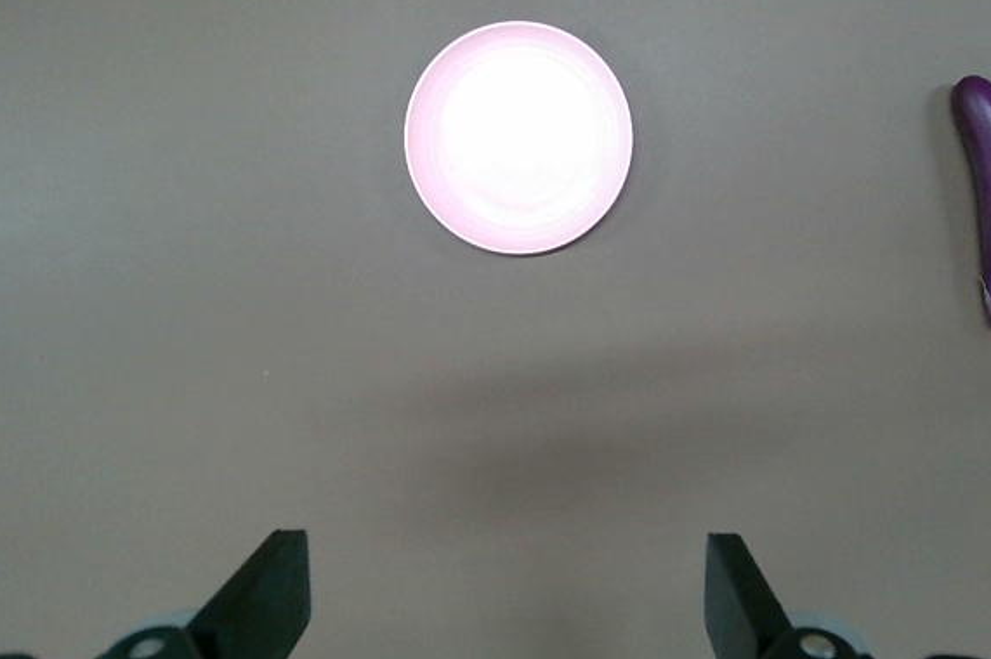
**Question:** Right or left: which way would the purple eggplant need to move to be horizontally centred in the frame?
**Answer:** left

**Question:** Is the pink plate located at 518,129 narrow enough for the jaws at an opening of 30 cm? True or false?
**Answer:** true

**Question:** Given that the purple eggplant won't move, must the pink plate located at 518,129 go left or right to reach it?
**Answer:** right

